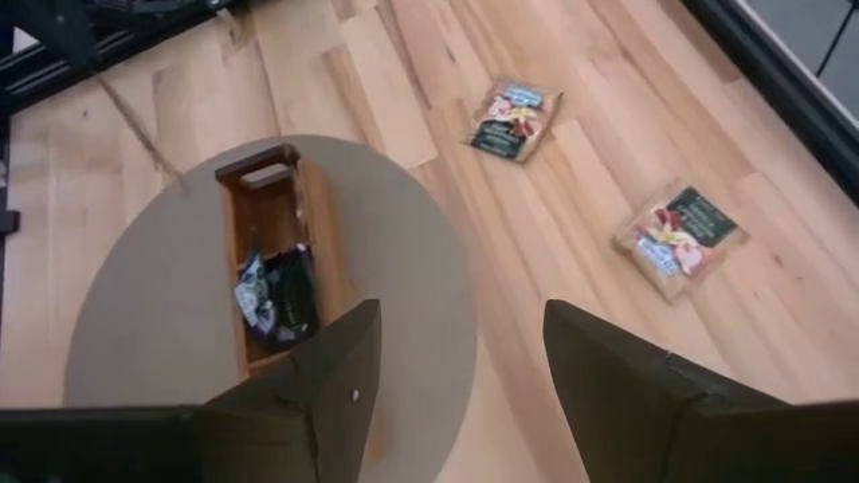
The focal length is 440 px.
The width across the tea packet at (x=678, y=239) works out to 7.4 cm.
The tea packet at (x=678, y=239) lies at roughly 31.4 cm from the camera.
